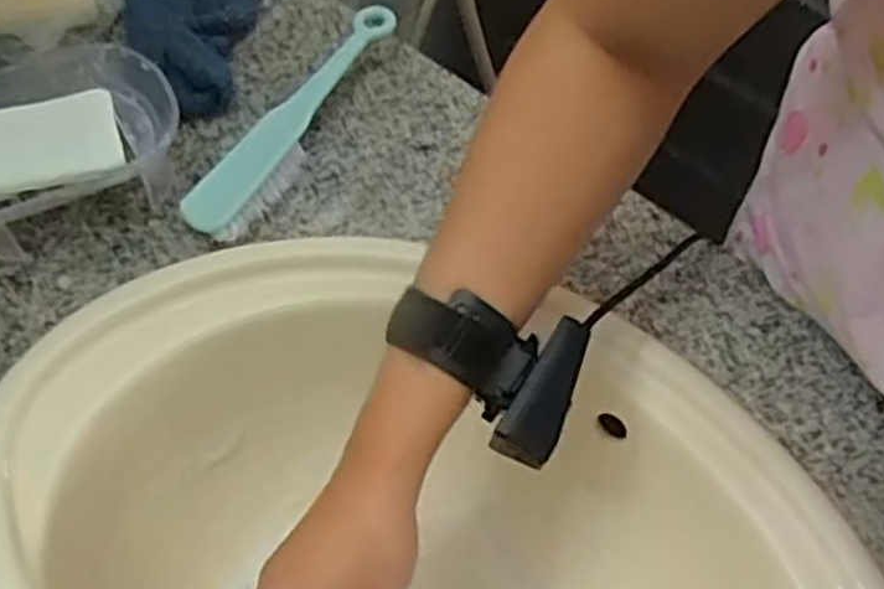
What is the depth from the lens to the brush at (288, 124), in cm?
56.3
